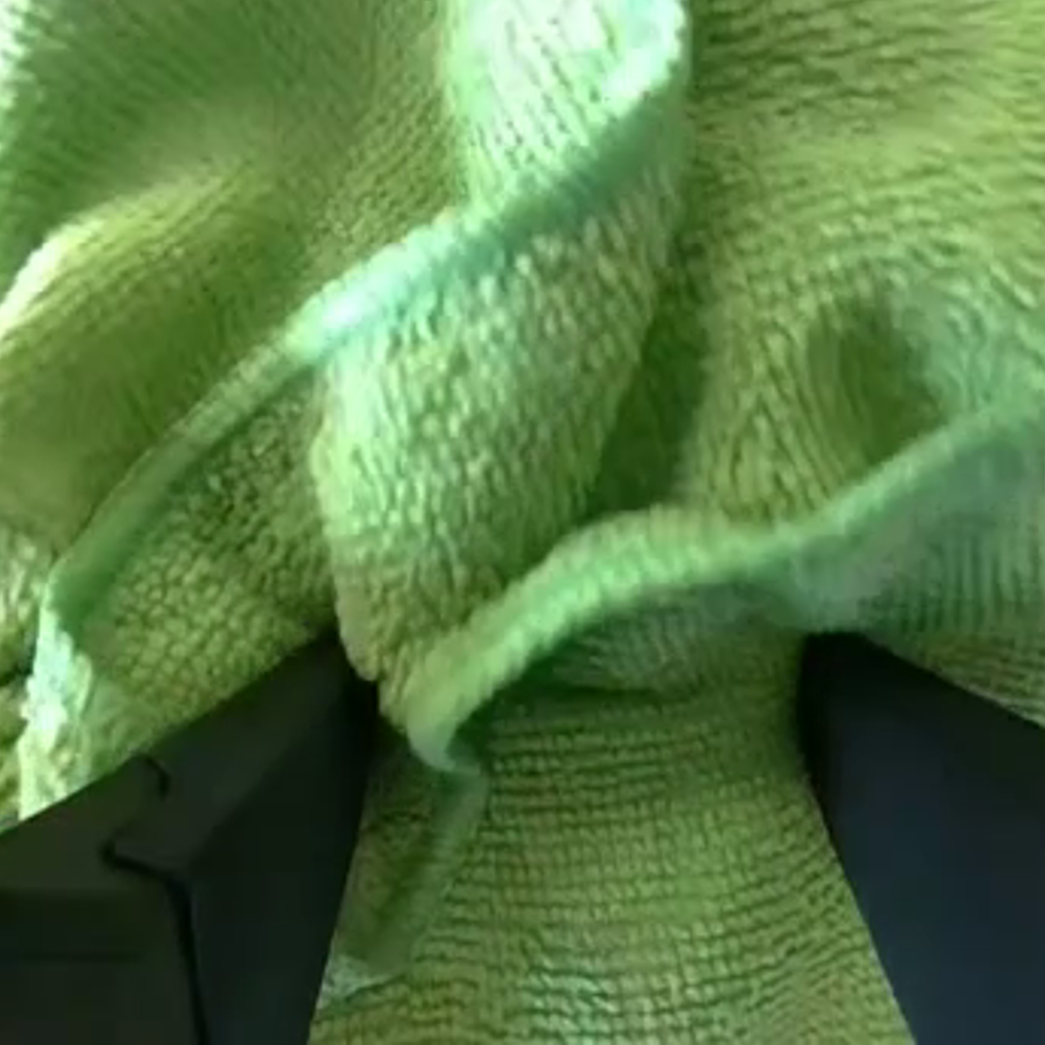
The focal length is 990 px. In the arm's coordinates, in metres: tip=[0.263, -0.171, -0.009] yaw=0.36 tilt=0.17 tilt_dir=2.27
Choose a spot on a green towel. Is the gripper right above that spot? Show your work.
Green towel: pixel (536, 636)
Going straight down, the gripper lands at: (603, 679)
Offset right in the image ≈ -0.006 m
Offset up in the image ≈ 0.012 m
Image right, in the arm's axes = (cos(yaw), sin(yaw)) = (cos(0.36), sin(0.36)) = (0.936, 0.352)
Image up, in the arm's axes = (-sin(yaw), cos(yaw)) = (-0.352, 0.936)
Move = offset right × image right + offset up × image up = -0.006 × (0.936, 0.352) + 0.012 × (-0.352, 0.936) = (-0.010, 0.009) m
Target = tip + move = (0.263, -0.171) + (-0.010, 0.009) = (0.253, -0.162) m
Distance to move = √((-0.010)² + 0.009²) = 0.013 m
Lined up (within 0.02 m)? 0.013 < 0.02, so yes
